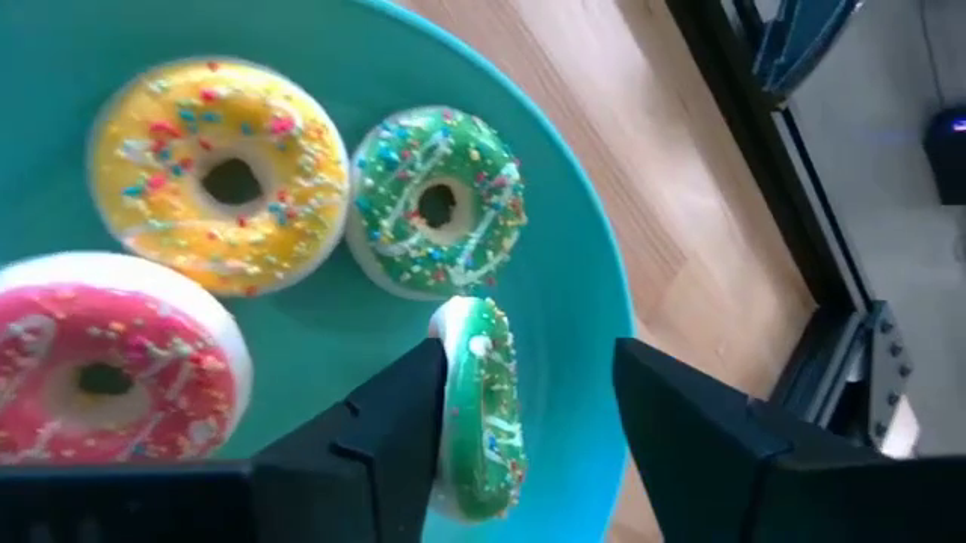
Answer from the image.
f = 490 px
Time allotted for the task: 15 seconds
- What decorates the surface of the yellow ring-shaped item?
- It is decorated with small multicoloured sprinkles and pale streaks.
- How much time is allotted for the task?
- 15 seconds
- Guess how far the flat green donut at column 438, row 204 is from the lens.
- 12.7 cm
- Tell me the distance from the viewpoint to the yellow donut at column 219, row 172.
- 10.1 cm
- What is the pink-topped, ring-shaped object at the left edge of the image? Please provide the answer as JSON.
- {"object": "donut"}
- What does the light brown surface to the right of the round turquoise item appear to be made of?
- The surface appears to be made of wood or a wood-effect laminate.
